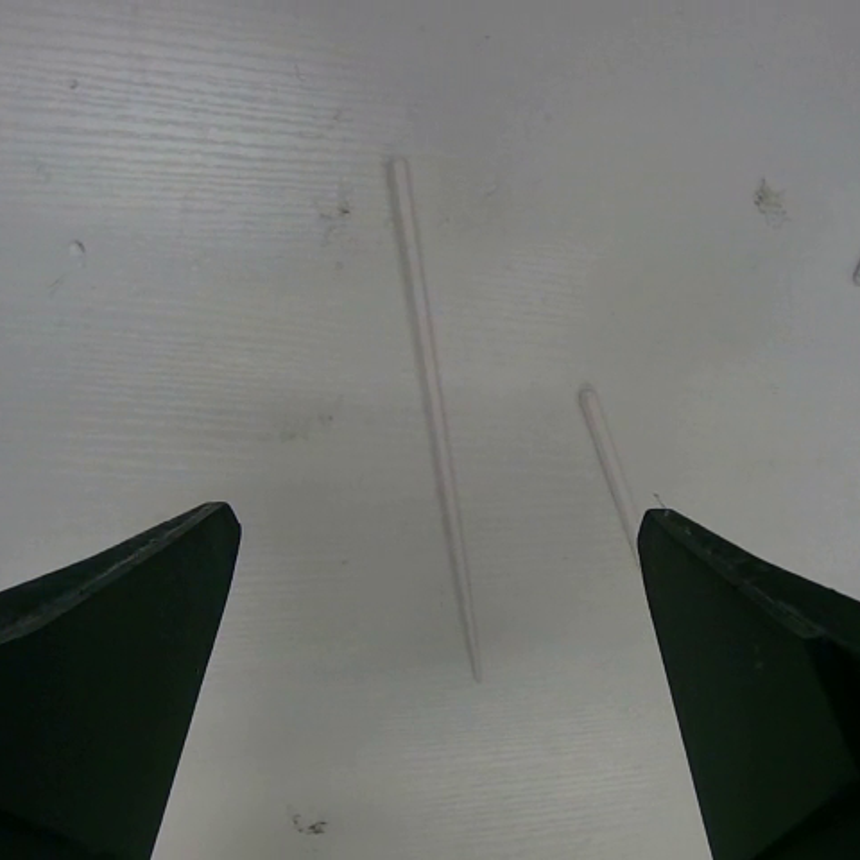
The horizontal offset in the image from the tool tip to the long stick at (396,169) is 2.1 centimetres to the left.
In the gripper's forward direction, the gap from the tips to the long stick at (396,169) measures 16.8 centimetres.
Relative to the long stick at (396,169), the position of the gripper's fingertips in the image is lower.
